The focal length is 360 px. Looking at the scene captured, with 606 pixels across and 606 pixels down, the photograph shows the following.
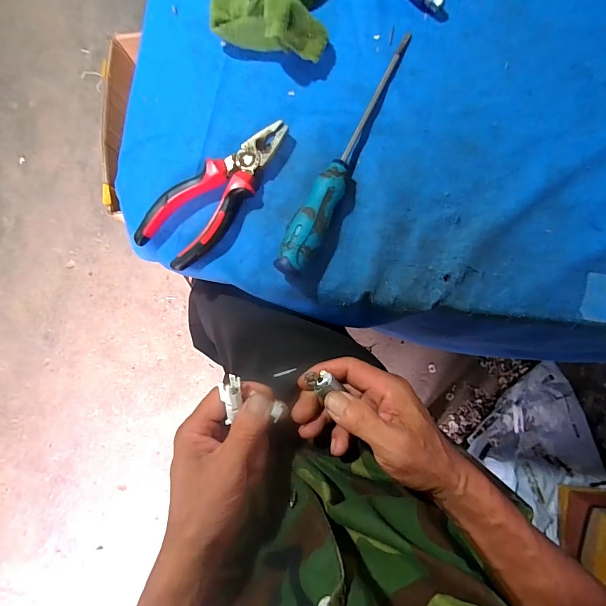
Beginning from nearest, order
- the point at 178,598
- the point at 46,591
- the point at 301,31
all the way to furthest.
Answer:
1. the point at 178,598
2. the point at 301,31
3. the point at 46,591

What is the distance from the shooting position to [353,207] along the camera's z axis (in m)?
0.328

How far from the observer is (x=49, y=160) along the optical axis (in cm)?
100.1

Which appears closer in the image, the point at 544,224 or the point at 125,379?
the point at 544,224

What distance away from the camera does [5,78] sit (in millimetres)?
1024

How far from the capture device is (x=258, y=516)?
1.145 feet

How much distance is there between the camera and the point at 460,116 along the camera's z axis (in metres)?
0.337

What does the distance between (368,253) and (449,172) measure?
10.8 cm

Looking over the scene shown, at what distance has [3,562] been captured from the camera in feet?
3.014

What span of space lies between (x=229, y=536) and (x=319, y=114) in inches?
14.56

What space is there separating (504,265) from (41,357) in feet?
3.640

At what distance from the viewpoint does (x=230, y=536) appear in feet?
0.941

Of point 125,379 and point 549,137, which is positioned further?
point 125,379

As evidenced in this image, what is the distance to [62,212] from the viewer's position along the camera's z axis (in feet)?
3.325

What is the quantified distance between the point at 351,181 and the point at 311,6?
0.174m

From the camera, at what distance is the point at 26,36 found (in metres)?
1.030

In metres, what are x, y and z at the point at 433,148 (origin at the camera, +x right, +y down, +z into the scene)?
(0.121, -0.142, 0.333)

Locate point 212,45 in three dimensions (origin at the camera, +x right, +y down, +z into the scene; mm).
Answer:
(-86, -247, 346)

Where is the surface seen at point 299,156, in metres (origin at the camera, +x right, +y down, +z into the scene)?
(-0.003, -0.134, 0.331)

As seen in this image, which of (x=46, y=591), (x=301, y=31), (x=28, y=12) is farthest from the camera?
(x=28, y=12)

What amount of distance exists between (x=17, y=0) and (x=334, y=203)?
136.2 cm

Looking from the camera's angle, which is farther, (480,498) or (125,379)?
(125,379)

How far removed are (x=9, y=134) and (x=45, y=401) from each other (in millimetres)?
755
